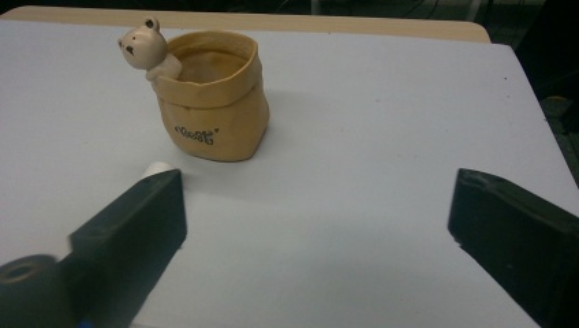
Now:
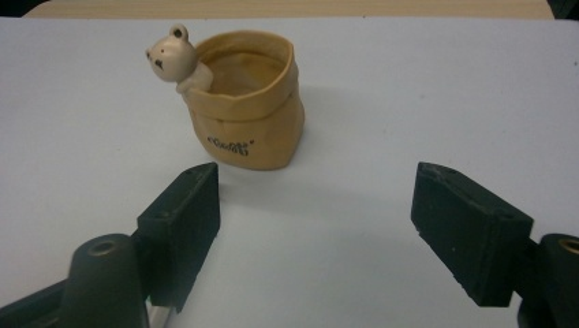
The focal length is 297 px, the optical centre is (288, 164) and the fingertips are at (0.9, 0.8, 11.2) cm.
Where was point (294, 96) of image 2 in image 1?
[257, 90]
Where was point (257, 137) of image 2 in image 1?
[222, 125]
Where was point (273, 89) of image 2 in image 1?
[237, 77]
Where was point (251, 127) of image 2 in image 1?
[216, 115]
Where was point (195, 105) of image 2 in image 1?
[164, 93]
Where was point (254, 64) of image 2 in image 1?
[222, 63]
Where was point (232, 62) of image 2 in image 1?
[202, 60]
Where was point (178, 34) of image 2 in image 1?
[149, 25]
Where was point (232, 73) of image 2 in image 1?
[202, 70]
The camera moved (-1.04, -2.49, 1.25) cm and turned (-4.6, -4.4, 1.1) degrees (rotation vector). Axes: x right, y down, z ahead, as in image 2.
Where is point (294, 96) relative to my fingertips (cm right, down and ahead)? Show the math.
Match in image 1: (257, 90)
Lens distortion: small
Corrected for the turn = (257, 90) rotated by (4.6, 4.4, -1.1) degrees = (278, 65)
Parallax in y = 65 - 96 = -31 px
Pixels from centre = 65 - 164 = -99 px
Depth = (focal length × move down - pixels from centre × move ahead) / parallax = (297 × (-2.49) - (-99) × 1.25) / (-31) = (-739.53 - (-123.75)) / (-31) = -615.78 / (-31) = 19.9 cm
Right of the camera = (x - centre x) × depth / focal length = (294 - 288) × 19.9 / 297 = 0.4 cm
Down from the camera = (y - centre y) × depth / focal length = (96 - 164) × 19.9 / 297 = -4.6 cm
From the fingertips = (right, down, depth) - fingertips = (0.4, -4.6, 19.9) - (0.9, 0.8, 11.2) = (-0.5, -5.4, 8.7) cm
Between the fingers? no
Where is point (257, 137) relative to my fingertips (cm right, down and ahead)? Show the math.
Match in image 1: (222, 125)
Lens distortion: small
Corrected for the turn = (222, 125) rotated by (4.6, 4.4, -1.1) degrees = (244, 102)
Parallax in y = 102 - 137 = -35 px
Pixels from centre = 102 - 164 = -62 px
Depth = (focal length × move down - pixels from centre × move ahead) / parallax = (297 × (-2.49) - (-62) × 1.25) / (-35) = (-739.53 - (-77.5)) / (-35) = -662.03 / (-35) = 18.9 cm
Right of the camera = (x - centre x) × depth / focal length = (257 - 288) × 18.9 / 297 = -2.0 cm
Down from the camera = (y - centre y) × depth / focal length = (137 - 164) × 18.9 / 297 = -1.7 cm
From the fingertips = (right, down, depth) - fingertips = (-2.0, -1.7, 18.9) - (0.9, 0.8, 11.2) = (-2.9, -2.5, 7.7) cm
Between the fingers? no
